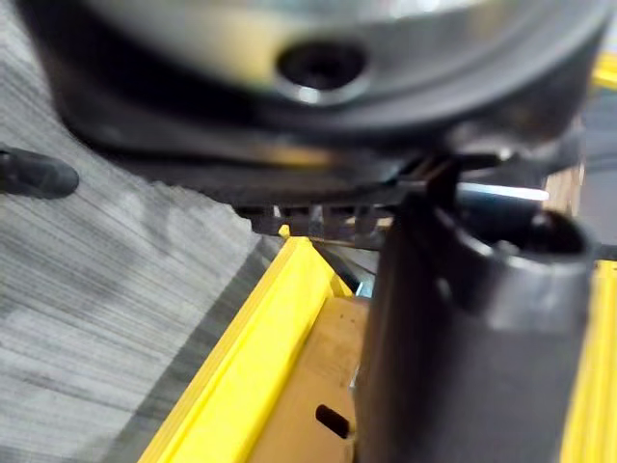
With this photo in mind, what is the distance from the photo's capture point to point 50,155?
19.47 inches

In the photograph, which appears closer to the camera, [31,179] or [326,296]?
[31,179]

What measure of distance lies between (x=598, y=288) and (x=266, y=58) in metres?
0.399

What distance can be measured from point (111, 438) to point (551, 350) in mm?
907

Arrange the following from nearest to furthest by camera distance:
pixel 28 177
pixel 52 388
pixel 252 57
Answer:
1. pixel 252 57
2. pixel 28 177
3. pixel 52 388

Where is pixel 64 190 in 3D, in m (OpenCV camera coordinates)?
(-0.459, -0.104, 0.511)

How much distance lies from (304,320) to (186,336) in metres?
0.324

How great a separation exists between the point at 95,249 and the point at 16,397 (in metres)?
0.304

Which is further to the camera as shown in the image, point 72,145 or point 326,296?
point 326,296

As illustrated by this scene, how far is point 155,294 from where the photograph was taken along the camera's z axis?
67.5 cm

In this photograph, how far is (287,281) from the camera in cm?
63.3

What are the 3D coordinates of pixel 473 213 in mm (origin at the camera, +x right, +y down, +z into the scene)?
(29, -7, 55)

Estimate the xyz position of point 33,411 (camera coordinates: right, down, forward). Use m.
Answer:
(-0.555, 0.313, 0.540)

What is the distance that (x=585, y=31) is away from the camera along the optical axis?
4.2cm

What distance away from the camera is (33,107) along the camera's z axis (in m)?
0.471

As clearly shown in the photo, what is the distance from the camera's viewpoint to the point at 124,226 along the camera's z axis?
60.3cm

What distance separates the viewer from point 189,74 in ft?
0.142

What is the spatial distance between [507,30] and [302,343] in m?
0.687

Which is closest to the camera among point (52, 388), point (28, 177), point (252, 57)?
point (252, 57)

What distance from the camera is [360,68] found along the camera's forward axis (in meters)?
0.043

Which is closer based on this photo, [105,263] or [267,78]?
[267,78]

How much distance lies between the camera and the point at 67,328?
562 mm

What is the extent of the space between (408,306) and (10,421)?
2.668ft
